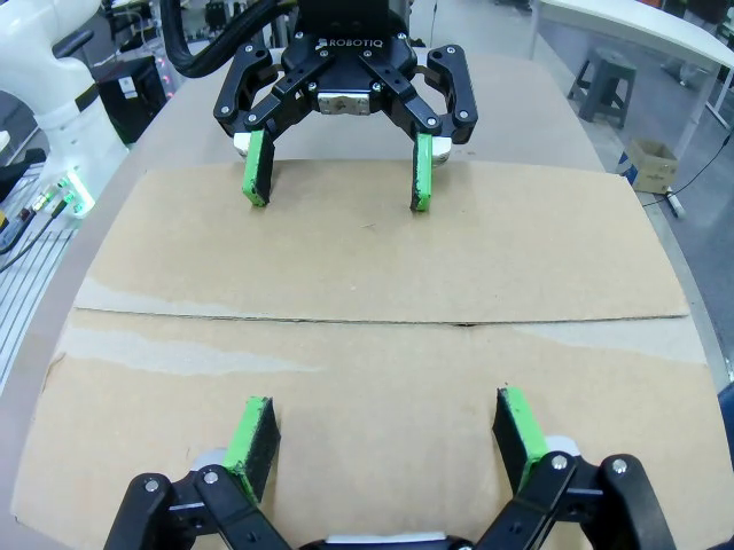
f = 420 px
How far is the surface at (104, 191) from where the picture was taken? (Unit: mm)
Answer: 416
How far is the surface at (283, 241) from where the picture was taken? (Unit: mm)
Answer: 218
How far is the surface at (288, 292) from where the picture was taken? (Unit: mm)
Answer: 198
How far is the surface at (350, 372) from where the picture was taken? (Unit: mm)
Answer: 173
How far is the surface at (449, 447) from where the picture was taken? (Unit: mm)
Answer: 152
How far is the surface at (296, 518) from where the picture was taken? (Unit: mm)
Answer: 135
